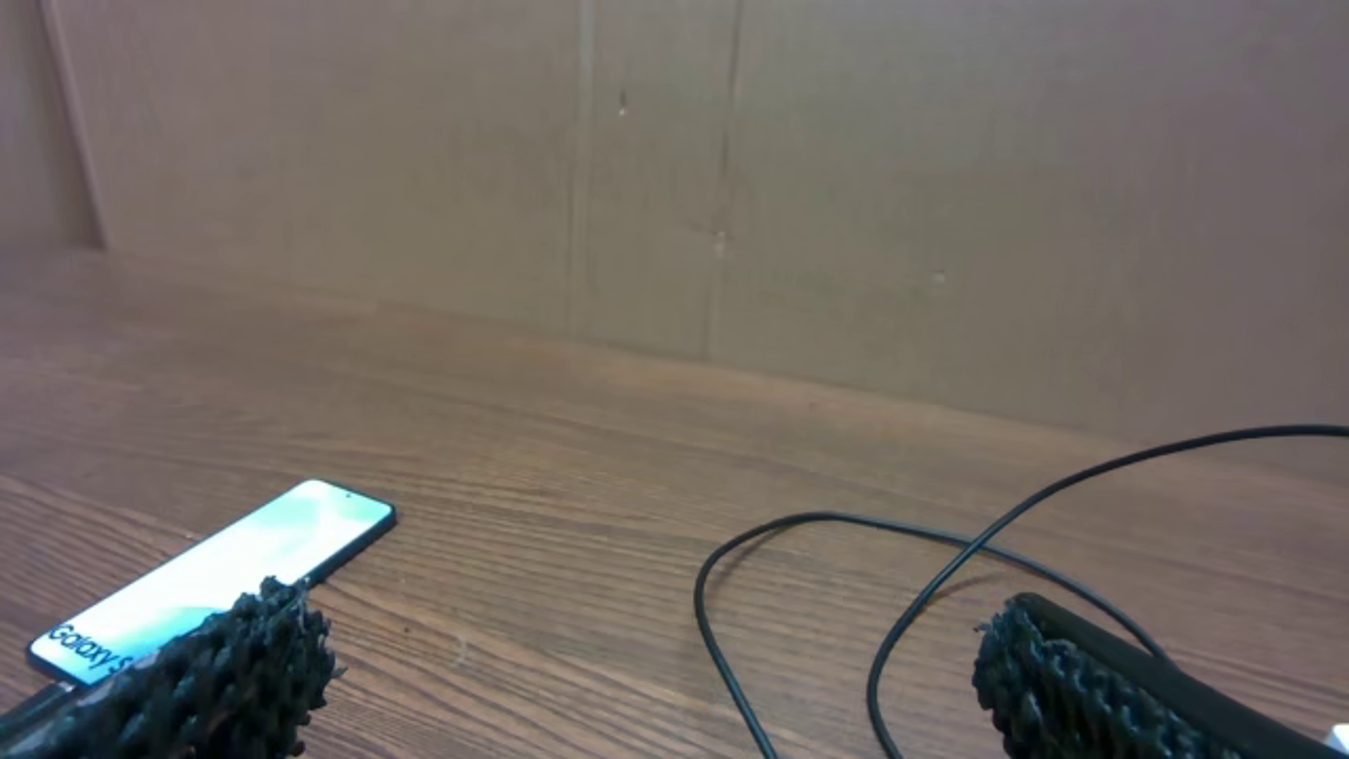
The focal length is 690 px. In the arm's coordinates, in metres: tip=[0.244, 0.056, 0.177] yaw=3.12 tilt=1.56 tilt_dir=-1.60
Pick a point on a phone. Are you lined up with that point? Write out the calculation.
Phone: at (298, 538)
Where the gripper would land, going straight down: below the picture
Offset right in the picture ≈ -0.195 m
Offset up in the picture ≈ 0.234 m
Picture right, in the arm's axes = (cos(yaw), sin(yaw)) = (cos(3.12), sin(3.12)) = (-1.000, 0.022)
Picture up, in the arm's axes = (-sin(yaw), cos(yaw)) = (-0.022, -1.000)
Move = offset right · picture right + offset up · picture up = -0.195 · (-1.000, 0.022) + 0.234 · (-0.022, -1.000) = (0.190, -0.238) m
Goal = tip + move = (0.244, 0.056) + (0.190, -0.238) = (0.434, -0.182) m
Length of the move = √(0.190² + (-0.238)²) = 0.305 m
Lined up (within 0.02 m)? 0.305 ≥ 0.02, so no
